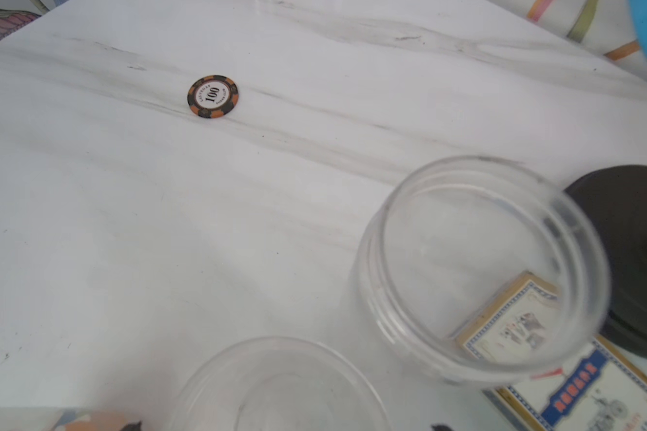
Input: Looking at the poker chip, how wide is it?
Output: Around 4.1 cm across.
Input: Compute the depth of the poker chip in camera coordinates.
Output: Roughly 25.4 cm.
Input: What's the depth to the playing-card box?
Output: 14.8 cm from the camera.
